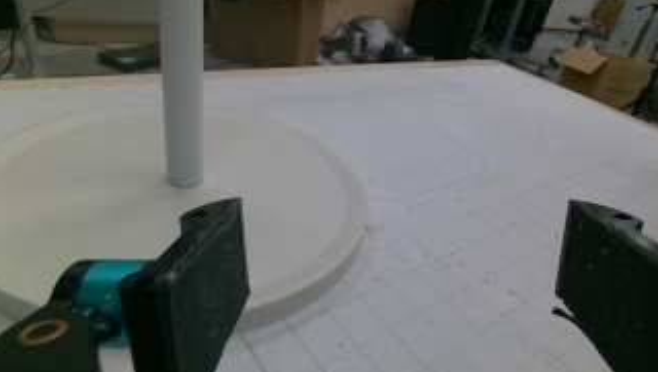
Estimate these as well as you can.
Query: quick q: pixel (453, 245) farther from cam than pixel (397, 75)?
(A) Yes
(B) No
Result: B
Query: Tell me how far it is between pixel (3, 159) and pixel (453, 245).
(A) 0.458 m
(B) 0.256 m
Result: B
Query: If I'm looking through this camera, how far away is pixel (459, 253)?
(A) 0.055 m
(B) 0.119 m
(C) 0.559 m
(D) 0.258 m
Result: D
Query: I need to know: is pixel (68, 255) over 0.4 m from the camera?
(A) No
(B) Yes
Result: A
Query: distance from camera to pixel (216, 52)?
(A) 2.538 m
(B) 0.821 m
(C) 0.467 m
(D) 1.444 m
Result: A
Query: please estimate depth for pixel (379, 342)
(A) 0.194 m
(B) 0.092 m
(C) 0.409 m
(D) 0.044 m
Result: A
